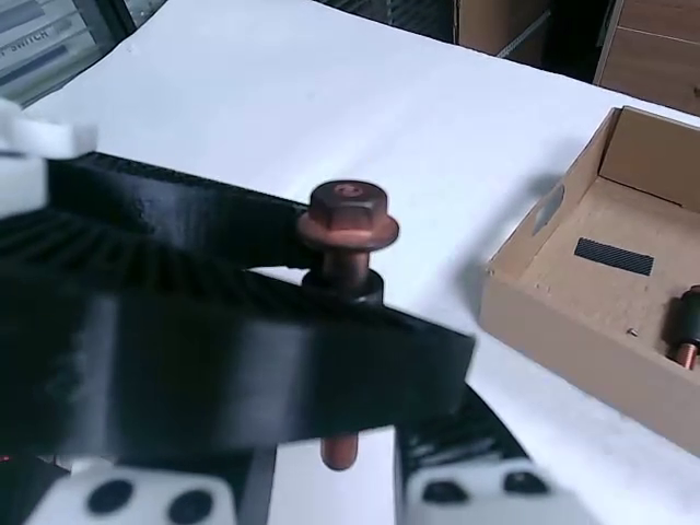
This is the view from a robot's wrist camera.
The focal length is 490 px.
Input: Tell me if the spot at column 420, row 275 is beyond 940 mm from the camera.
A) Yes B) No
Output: B
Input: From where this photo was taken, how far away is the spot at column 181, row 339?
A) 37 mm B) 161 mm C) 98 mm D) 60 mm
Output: D
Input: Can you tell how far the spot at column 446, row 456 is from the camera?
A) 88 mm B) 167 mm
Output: A
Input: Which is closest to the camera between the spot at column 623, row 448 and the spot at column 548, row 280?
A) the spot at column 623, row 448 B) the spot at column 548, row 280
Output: A
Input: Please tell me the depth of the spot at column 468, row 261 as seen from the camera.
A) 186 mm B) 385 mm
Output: B
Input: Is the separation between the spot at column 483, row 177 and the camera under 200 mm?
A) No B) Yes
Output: A
